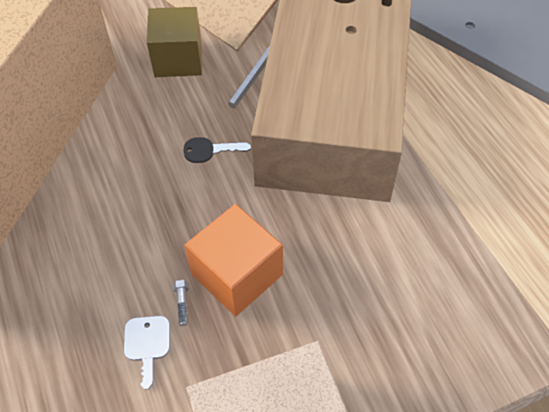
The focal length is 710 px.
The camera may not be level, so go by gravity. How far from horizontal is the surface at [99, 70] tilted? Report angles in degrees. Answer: 90 degrees.
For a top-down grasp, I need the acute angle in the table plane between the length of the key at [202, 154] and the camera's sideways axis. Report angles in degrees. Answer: 4 degrees.
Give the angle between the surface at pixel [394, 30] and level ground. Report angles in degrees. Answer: 0 degrees.
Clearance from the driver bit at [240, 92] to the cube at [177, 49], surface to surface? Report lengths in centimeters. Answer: 3.4 centimeters.
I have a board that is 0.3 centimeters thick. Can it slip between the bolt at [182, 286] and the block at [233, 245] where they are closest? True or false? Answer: True.
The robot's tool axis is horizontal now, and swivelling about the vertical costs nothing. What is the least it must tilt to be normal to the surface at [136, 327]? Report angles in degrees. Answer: 90 degrees.
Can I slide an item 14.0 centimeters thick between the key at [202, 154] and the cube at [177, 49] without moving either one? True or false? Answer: False.
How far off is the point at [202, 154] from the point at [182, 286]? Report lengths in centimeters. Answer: 11.4 centimeters.
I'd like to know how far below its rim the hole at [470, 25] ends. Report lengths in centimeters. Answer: 0.3 centimeters.
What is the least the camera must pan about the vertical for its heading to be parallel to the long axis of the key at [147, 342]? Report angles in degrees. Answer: 3 degrees.
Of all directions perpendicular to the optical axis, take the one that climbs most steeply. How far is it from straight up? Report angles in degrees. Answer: 57 degrees.
